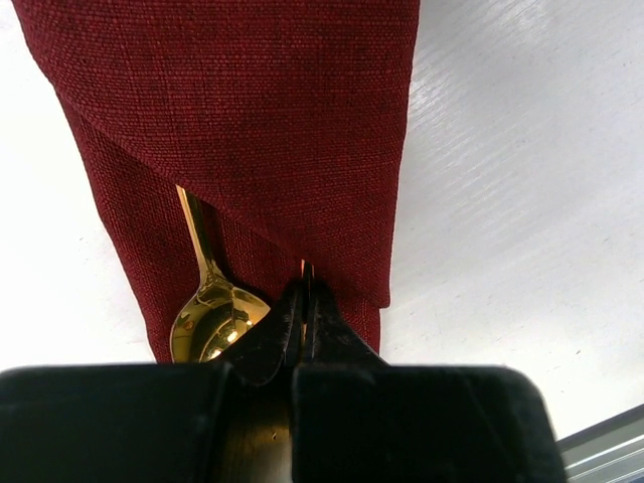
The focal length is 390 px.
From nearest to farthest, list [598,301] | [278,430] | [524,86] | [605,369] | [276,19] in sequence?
[278,430] < [276,19] < [524,86] < [598,301] < [605,369]

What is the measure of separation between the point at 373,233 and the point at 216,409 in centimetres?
10.2

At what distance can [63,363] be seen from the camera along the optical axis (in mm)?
168

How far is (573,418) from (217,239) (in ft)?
0.785

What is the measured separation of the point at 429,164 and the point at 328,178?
0.041 m

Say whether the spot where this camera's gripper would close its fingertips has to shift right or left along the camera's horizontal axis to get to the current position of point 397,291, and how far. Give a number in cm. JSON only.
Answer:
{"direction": "right", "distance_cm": 3.7}

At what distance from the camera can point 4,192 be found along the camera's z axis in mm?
126

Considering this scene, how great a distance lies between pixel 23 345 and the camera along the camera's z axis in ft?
0.525

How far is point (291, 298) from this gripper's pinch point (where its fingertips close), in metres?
0.028

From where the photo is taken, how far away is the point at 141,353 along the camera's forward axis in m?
0.169

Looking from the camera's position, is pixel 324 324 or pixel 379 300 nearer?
pixel 324 324

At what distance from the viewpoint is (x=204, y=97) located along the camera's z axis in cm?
9.8

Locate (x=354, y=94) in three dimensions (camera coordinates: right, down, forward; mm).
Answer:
(8, -41, 106)

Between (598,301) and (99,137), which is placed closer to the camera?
(99,137)

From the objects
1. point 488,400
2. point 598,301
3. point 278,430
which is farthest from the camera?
point 598,301

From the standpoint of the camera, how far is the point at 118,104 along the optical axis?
0.315ft

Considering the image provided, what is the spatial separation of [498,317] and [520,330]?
0.055ft

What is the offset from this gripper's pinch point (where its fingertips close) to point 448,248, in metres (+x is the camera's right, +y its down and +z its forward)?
(0.055, -0.016, 0.007)

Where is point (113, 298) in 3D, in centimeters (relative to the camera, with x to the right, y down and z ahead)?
(-8.2, 2.0, 15.2)

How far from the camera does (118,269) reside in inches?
5.73

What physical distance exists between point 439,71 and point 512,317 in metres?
0.119

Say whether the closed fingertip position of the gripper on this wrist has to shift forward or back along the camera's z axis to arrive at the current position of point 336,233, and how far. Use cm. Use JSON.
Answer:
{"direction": "back", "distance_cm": 2.3}

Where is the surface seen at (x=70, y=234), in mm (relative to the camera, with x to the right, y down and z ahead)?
(-89, -4, 136)

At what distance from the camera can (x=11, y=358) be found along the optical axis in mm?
163

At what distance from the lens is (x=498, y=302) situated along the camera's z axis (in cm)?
17.6

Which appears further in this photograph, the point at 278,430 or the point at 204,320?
the point at 204,320
